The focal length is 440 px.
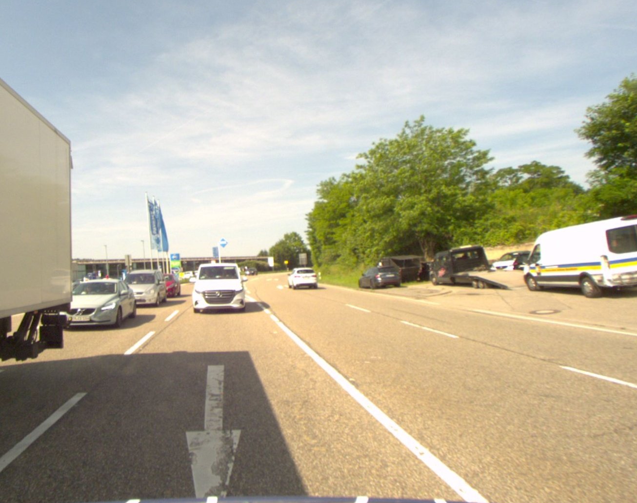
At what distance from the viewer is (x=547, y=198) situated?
177 ft

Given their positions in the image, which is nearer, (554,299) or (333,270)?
(554,299)

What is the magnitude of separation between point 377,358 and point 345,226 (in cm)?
4531

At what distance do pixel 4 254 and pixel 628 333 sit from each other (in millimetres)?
13047

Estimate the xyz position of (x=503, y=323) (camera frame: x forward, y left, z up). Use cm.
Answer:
(1422, -496, -211)

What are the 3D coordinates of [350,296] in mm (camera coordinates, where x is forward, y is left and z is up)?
(26275, -1460, -2585)

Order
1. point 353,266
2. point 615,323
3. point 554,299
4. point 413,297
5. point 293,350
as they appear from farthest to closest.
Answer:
point 353,266
point 413,297
point 554,299
point 615,323
point 293,350

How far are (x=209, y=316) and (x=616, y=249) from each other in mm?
13076

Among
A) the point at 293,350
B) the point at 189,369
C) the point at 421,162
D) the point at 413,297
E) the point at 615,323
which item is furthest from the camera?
the point at 421,162

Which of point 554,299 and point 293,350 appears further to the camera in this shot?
point 554,299

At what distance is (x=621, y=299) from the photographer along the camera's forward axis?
1701 cm

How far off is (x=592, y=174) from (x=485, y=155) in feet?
30.4

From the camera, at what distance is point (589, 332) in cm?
1246

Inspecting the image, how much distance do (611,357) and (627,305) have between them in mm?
7464

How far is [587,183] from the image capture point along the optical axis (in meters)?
30.5

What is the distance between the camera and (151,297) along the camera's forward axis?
18.1 m

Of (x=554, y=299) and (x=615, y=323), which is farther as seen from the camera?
(x=554, y=299)

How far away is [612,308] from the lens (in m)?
15.6

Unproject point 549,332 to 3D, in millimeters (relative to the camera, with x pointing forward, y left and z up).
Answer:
(12536, -5398, -2045)

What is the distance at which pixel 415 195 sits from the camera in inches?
1484

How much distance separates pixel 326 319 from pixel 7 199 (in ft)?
38.2

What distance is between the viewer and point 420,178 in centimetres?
3509

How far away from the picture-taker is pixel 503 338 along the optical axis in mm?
11472
